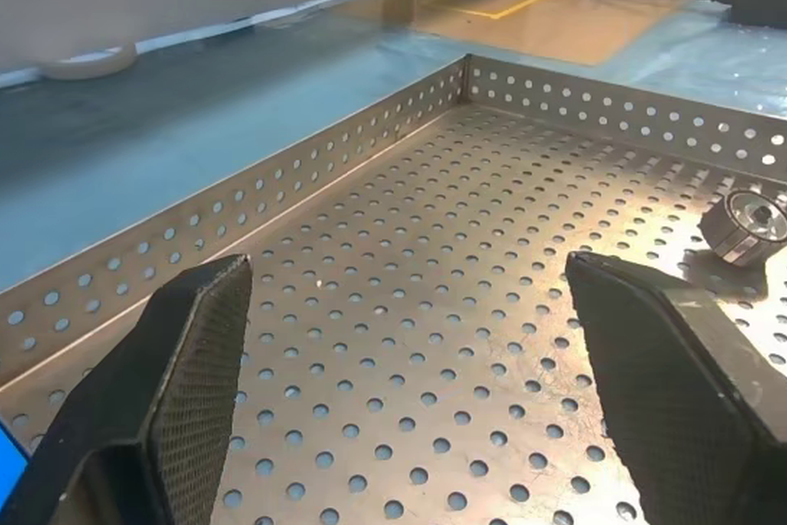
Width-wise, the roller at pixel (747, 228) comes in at 0.039 m.
